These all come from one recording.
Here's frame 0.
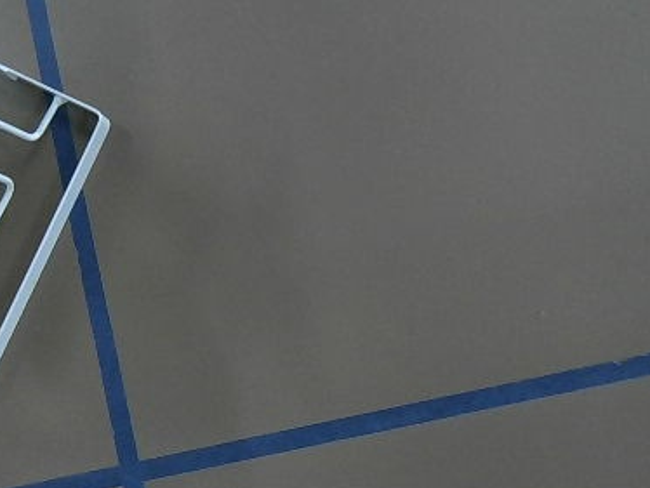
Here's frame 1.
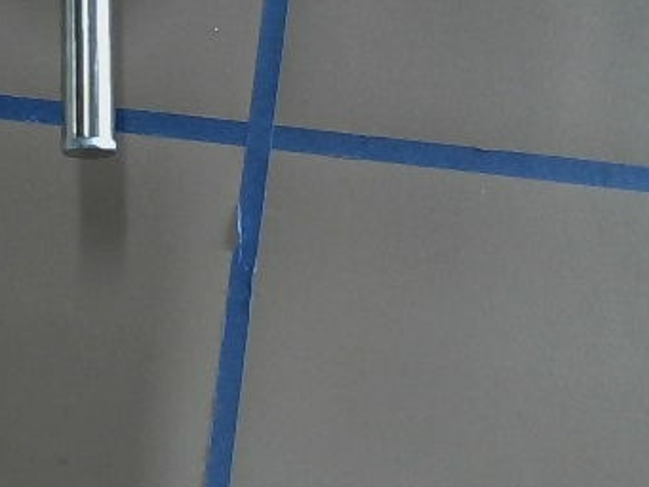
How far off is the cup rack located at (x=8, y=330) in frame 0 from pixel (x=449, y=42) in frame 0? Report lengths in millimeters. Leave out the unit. 261
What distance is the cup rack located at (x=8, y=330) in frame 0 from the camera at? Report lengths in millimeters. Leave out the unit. 393
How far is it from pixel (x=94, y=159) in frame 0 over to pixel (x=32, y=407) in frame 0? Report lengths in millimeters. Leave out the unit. 128
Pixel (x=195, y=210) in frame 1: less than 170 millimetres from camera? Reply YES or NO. NO.
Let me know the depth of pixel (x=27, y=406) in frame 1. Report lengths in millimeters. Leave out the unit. 344
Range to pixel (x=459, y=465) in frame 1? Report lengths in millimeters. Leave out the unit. 358
